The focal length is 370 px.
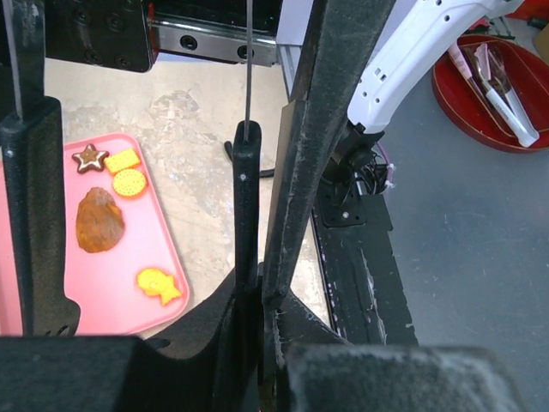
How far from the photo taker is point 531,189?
670 mm

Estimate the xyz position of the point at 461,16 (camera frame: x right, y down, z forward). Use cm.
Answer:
(18.6, -18.8, 36.4)

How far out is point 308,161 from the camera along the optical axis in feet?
0.257

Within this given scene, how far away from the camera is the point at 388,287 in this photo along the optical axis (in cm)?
53.8

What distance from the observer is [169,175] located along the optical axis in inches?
22.55

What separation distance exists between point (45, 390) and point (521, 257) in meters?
0.716

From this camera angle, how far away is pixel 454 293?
552mm

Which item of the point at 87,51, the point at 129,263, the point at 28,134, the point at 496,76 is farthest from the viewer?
the point at 496,76

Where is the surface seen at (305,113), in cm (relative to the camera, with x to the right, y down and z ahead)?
(0.6, -1.9, 7.4)

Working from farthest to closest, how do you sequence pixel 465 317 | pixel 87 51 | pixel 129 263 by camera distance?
1. pixel 465 317
2. pixel 129 263
3. pixel 87 51

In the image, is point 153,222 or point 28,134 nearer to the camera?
point 28,134

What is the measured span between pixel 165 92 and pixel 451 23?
463 mm

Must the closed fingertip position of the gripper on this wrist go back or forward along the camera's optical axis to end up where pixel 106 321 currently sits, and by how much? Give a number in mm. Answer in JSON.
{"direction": "forward", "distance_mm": 315}

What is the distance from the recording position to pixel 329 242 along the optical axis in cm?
55.7

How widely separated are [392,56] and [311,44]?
1.276 feet

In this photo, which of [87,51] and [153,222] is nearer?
[87,51]

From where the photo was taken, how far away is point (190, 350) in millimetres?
68

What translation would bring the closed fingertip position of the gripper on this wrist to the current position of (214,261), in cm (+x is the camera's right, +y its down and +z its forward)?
(-7.9, 5.2, 37.4)

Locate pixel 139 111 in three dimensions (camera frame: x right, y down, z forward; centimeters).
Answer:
(-22.7, -15.9, 62.0)

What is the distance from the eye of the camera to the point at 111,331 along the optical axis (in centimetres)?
45.9

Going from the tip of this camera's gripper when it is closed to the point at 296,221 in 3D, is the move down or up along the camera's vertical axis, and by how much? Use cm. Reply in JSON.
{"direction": "up", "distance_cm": 2.3}

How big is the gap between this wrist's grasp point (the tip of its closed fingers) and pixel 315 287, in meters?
0.396

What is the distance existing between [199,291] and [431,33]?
41.5 cm

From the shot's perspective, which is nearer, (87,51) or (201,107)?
(87,51)

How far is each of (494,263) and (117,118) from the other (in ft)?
2.156

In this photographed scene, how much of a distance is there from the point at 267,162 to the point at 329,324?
10.73 inches

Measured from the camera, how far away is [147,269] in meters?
0.493
